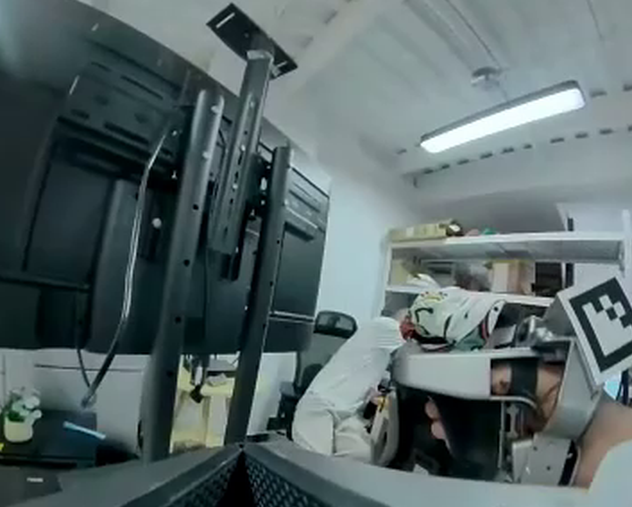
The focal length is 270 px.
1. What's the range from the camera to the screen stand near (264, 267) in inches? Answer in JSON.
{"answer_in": 22.3}
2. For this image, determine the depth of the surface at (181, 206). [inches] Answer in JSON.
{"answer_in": 15.6}
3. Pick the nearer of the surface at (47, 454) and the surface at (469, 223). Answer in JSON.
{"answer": "surface at (47, 454)"}
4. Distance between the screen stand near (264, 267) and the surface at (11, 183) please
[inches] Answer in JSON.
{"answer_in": 19.3}
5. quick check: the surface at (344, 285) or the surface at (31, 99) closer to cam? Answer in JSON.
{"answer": "surface at (31, 99)"}
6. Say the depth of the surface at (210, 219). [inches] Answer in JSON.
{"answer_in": 19.5}
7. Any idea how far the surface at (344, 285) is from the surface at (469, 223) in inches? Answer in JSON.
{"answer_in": 84.4}
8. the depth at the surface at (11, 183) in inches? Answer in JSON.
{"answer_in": 9.9}
